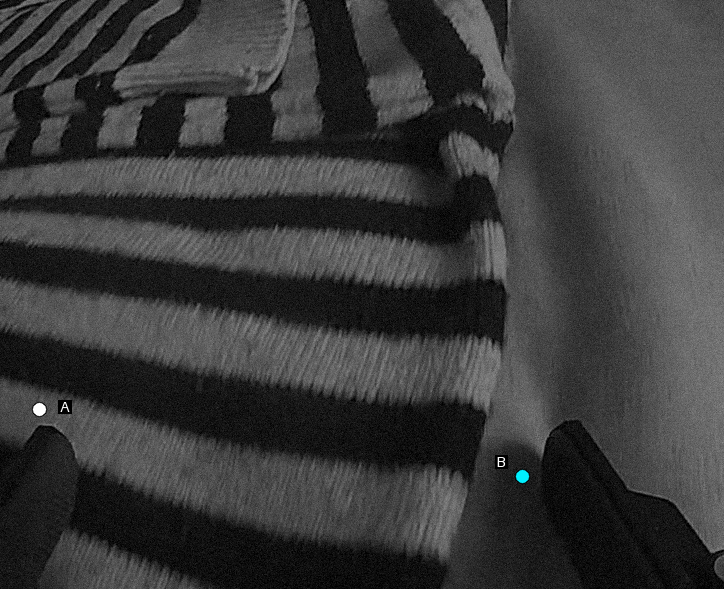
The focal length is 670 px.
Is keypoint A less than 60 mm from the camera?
No
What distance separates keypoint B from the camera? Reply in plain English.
The image puts keypoint B at a depth of 117 mm.
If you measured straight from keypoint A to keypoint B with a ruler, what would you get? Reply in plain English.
Taking depth into account, keypoint A and keypoint B are 105 mm apart.
